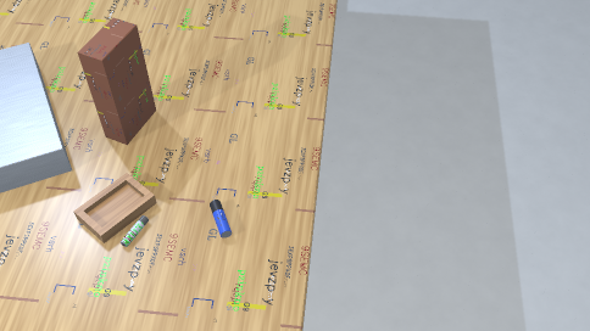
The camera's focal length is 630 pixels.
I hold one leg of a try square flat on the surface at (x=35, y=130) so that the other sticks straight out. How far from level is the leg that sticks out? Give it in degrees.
90 deg

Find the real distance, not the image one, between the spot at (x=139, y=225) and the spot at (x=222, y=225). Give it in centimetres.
10 cm

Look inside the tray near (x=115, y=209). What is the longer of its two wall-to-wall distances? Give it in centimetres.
7 cm

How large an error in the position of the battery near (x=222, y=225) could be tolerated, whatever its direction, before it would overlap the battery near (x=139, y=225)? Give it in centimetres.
8 cm

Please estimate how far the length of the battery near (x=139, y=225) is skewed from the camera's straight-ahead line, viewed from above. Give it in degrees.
27 deg

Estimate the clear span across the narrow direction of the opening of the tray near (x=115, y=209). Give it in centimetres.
4 cm

